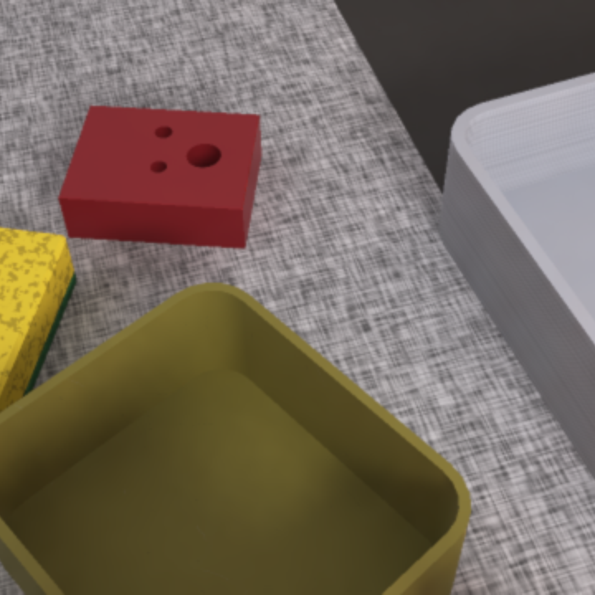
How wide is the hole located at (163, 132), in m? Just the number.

0.008

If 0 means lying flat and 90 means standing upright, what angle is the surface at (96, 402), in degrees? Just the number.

90

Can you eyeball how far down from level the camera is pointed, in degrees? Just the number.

50

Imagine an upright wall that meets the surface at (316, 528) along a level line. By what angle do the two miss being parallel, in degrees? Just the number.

90

